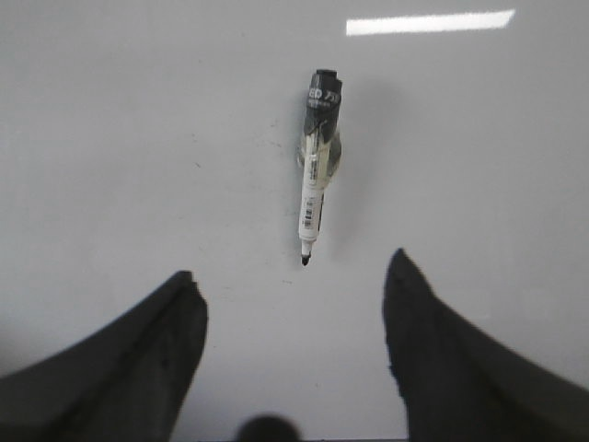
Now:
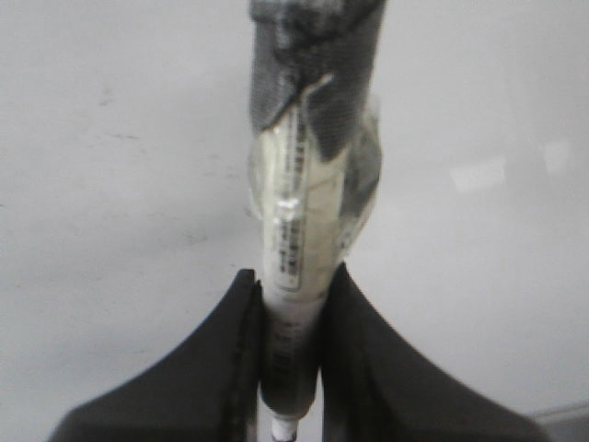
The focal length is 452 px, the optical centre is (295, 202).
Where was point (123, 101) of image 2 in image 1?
[285, 125]
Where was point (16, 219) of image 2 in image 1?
[204, 175]
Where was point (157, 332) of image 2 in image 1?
[244, 273]
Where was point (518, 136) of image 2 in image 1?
[475, 190]
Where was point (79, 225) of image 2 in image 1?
[234, 186]
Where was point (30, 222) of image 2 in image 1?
[210, 178]
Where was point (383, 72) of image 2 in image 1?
[410, 139]
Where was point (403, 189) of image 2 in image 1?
[410, 207]
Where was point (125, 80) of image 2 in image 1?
[290, 116]
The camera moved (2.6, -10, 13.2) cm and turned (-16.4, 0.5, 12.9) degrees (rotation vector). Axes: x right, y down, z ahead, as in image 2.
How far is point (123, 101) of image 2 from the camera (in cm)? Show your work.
Same point in image 1: (285, 125)
Lens distortion: small
Without the rotation = (285, 125) rotated by (16.4, -0.5, -12.9) degrees = (246, -13)
Shift in x = 246 - 123 = 123 px
Pixels from centre = 246 - 295 = -49 px
Depth = (focal length * move right - pixels from centre * move ahead) / shift = (452 * 2.6 - (-49) * 13.2) / 123 = (1175.2 - (-646.8)) / 123 = 1822 / 123 = 14.8 cm
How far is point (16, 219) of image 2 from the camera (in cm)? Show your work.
Same point in image 1: (204, 175)
Lens distortion: small
Without the rotation = (204, 175) rotated by (16.4, -0.5, -12.9) degrees = (176, 64)
Shift in x = 176 - 16 = 160 px
Pixels from centre = 176 - 295 = -119 px
Depth = (focal length * move right - pixels from centre * move ahead) / shift = (452 * 2.6 - (-119) * 13.2) / 160 = (1175.2 - (-1570.8)) / 160 = 2746 / 160 = 17.2 cm
